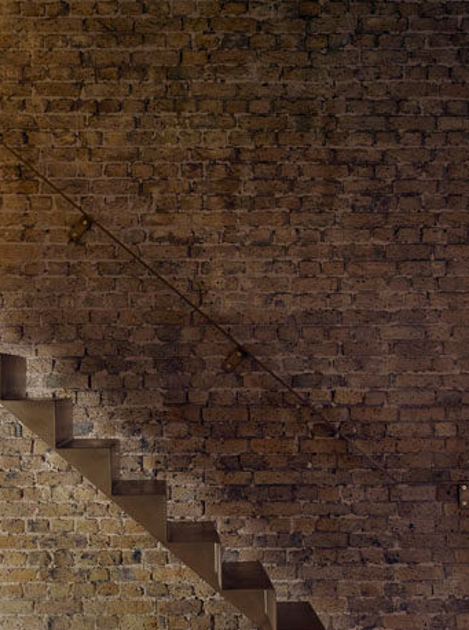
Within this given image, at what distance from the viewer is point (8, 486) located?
6.36m

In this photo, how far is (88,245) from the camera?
20.9 feet

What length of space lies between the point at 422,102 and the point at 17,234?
2277mm

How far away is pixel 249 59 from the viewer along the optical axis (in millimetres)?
6445

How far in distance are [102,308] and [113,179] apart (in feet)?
2.26

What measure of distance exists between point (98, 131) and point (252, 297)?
3.95 ft

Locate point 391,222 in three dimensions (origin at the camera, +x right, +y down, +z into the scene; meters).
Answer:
(0.83, -0.50, 6.49)

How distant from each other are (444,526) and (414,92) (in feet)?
7.58

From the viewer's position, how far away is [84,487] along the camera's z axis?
20.9 ft

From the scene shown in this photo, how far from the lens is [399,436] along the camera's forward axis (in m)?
6.48

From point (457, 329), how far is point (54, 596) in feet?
8.38

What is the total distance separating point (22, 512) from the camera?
6.37 m

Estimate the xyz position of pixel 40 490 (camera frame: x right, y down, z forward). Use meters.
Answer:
(-1.02, 0.92, 6.37)

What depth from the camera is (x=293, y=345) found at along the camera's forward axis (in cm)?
644

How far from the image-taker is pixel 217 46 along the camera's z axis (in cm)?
644

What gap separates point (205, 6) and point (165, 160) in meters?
0.85

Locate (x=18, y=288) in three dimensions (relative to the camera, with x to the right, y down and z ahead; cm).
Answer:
(-114, -14, 636)

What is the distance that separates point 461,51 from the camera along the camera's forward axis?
21.4 ft
